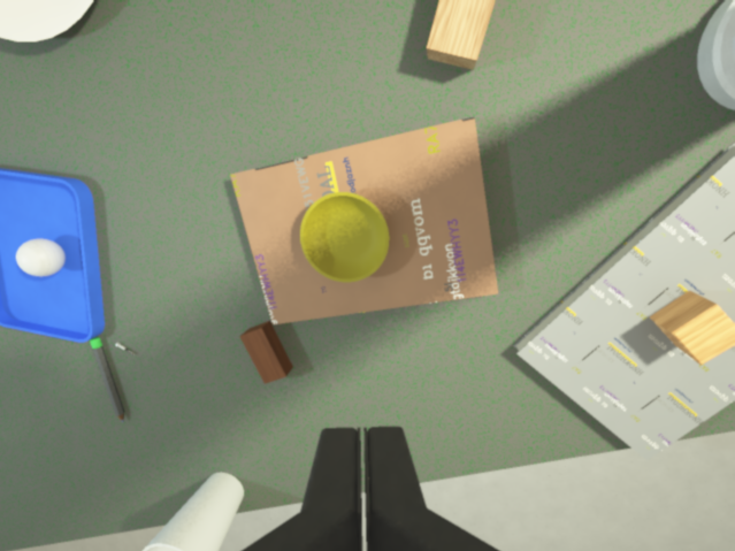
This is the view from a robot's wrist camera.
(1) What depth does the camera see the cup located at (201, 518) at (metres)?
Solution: 0.414 m
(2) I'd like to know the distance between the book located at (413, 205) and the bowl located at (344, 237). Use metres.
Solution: 0.067 m
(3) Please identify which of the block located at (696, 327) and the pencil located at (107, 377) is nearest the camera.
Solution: the block
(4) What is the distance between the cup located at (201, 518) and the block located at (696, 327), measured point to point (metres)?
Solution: 0.489 m
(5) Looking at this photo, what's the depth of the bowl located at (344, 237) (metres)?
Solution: 0.350 m
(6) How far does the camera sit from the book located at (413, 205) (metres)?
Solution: 0.335 m
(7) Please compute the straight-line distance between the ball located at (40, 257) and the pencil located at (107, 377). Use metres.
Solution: 0.156 m
